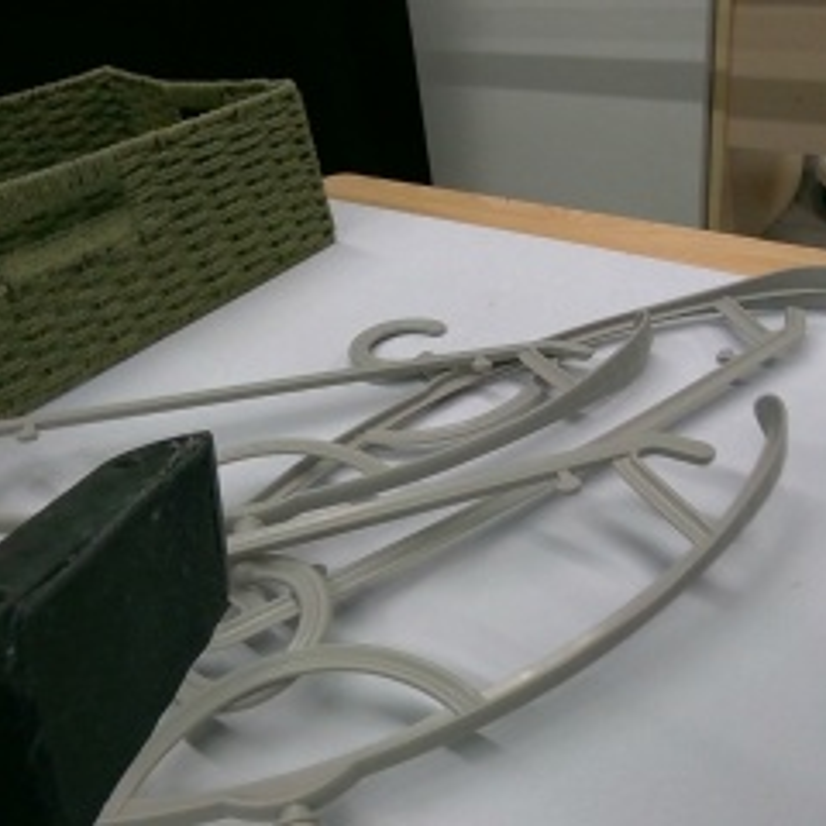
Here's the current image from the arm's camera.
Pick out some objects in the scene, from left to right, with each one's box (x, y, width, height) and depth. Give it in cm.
gray plastic hanger: [100, 396, 688, 427], 23.9 cm
gray plastic hanger: [210, 310, 595, 340], 32.1 cm

